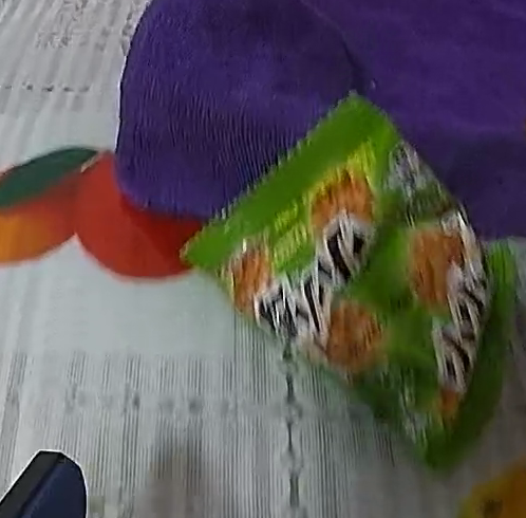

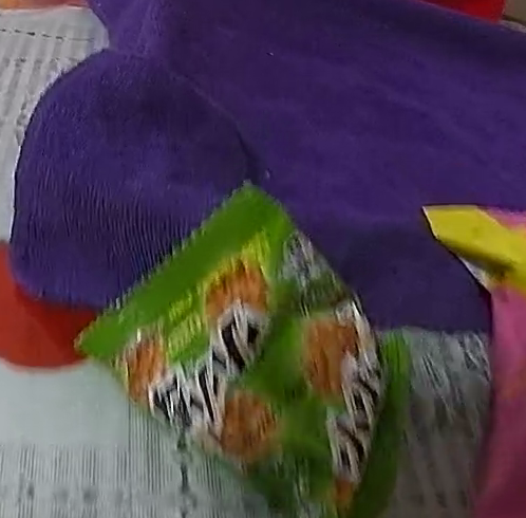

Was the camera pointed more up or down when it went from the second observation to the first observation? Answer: down
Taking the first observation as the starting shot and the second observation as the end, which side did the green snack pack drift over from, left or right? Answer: right
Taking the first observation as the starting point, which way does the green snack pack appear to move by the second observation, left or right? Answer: left
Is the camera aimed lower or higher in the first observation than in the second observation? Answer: lower
